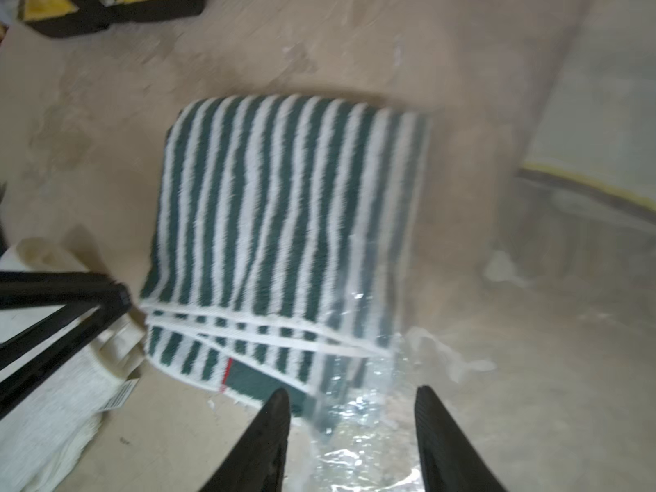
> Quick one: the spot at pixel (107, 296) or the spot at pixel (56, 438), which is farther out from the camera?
spot at pixel (56, 438)
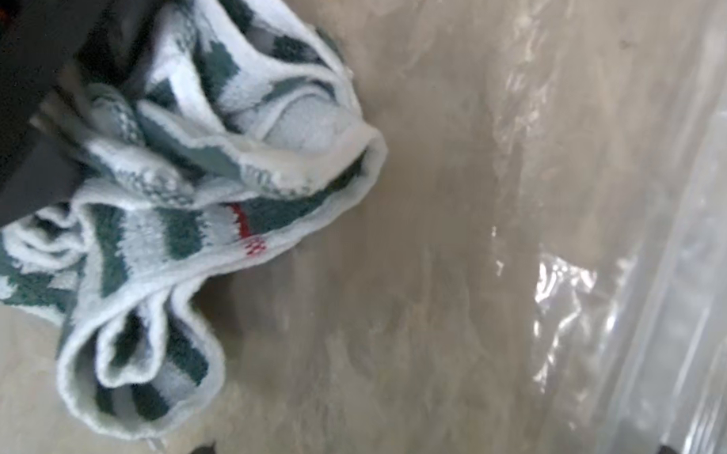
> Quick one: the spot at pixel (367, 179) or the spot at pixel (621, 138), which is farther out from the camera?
spot at pixel (367, 179)
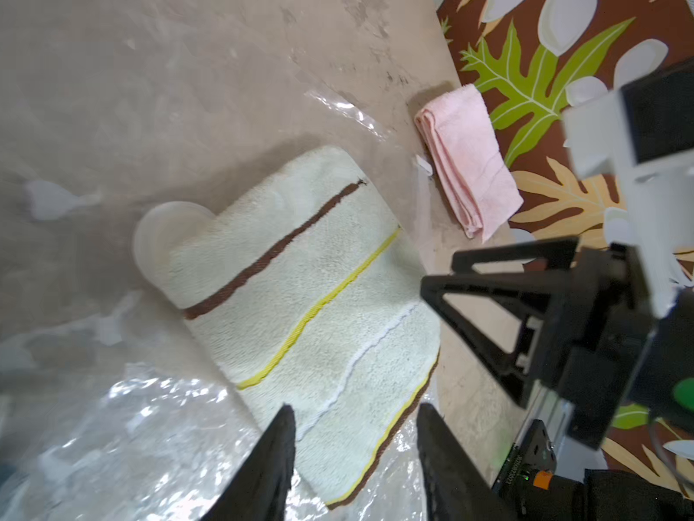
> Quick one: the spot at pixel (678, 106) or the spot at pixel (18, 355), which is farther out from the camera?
spot at pixel (18, 355)
